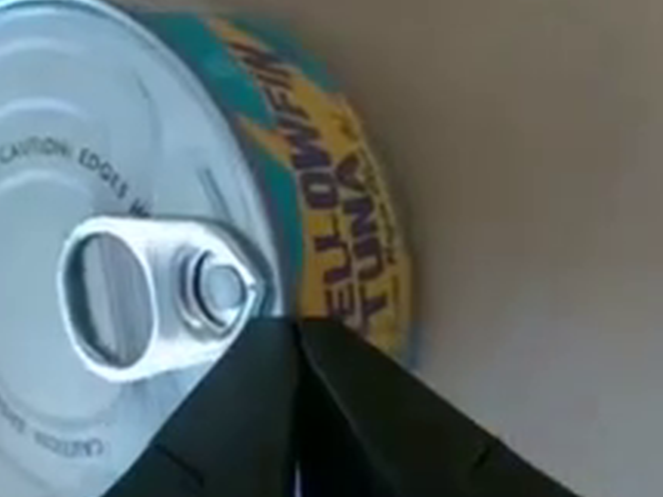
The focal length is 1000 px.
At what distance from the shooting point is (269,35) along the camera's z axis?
0.450ft

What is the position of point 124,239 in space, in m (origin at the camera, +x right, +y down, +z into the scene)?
(-0.026, -0.001, 0.124)

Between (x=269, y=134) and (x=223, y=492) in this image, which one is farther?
(x=269, y=134)

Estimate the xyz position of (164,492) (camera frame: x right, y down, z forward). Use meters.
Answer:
(-0.011, 0.016, 0.067)

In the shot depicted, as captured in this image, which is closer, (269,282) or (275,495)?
(275,495)

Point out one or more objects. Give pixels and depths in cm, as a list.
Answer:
- yellow label (325,180): 12.4 cm

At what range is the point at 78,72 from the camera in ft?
0.41

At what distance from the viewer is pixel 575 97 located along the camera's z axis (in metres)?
0.13

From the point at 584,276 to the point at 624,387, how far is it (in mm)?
14

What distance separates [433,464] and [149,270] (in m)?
0.06

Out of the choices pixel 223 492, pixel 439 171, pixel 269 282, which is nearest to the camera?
pixel 223 492

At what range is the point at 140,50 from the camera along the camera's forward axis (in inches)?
4.70

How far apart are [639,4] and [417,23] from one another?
2.8cm

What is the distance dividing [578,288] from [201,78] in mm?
54

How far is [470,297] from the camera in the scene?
0.450 ft

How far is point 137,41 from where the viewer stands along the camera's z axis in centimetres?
11.9

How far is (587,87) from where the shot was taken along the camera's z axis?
0.412ft

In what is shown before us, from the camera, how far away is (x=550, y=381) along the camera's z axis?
0.13 meters
